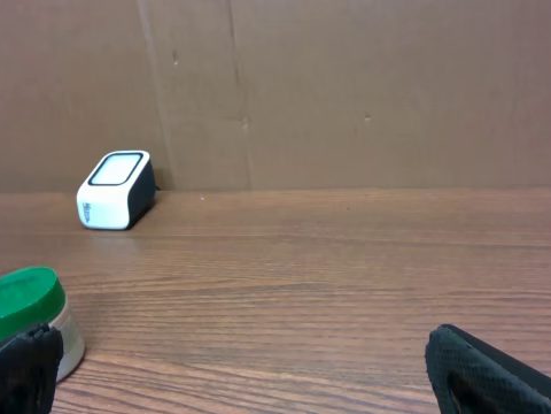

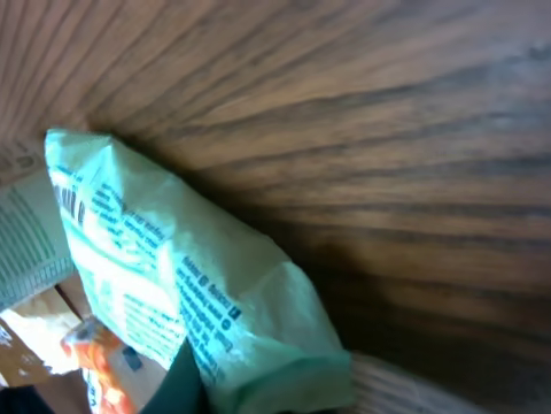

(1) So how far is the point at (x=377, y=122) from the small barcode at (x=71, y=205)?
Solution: 92 mm
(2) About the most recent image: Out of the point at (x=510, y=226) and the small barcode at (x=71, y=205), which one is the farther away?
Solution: The small barcode at (x=71, y=205)
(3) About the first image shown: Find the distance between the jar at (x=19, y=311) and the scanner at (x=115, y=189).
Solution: 293 mm
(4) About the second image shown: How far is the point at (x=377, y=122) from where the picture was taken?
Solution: 66 mm
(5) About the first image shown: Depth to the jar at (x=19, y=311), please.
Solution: 270 mm
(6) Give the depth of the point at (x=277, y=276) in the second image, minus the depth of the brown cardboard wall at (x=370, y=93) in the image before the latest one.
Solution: -482 mm
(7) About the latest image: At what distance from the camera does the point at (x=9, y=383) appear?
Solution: 282 mm
